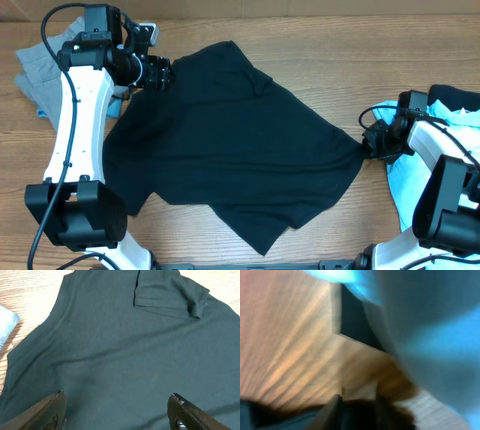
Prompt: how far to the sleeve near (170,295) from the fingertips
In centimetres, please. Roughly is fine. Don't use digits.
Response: thirty centimetres

